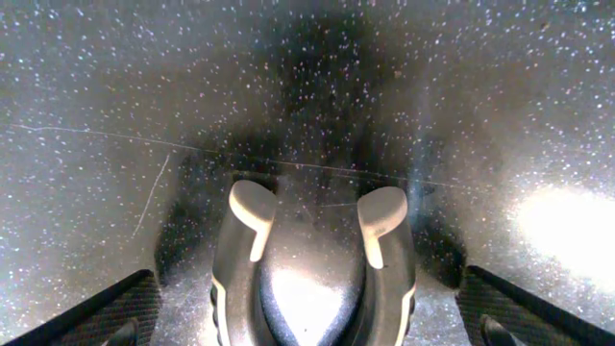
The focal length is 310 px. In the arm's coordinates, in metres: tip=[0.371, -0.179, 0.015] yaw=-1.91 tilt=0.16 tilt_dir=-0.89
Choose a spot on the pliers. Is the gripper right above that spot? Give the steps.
Pliers: at (240, 259)
Spot straight below the gripper: (301, 287)
Offset right in the image ≈ -0.015 m
Offset up in the image ≈ 0.021 m
Image right, in the arm's axes = (cos(yaw), sin(yaw)) = (cos(-1.91), sin(-1.91)) = (-0.333, -0.943)
Image up, in the arm's axes = (-sin(yaw), cos(yaw)) = (0.943, -0.333)
Move = offset right × image right + offset up × image up = -0.015 × (-0.333, -0.943) + 0.021 × (0.943, -0.333) = (0.025, 0.007) m
New position = tip + move = (0.371, -0.179) + (0.025, 0.007) = (0.396, -0.172) m
Length of the move = √(0.025² + 0.007²) = 0.026 m
Lined up (within 0.02 m)? 0.026 ≥ 0.02, so no
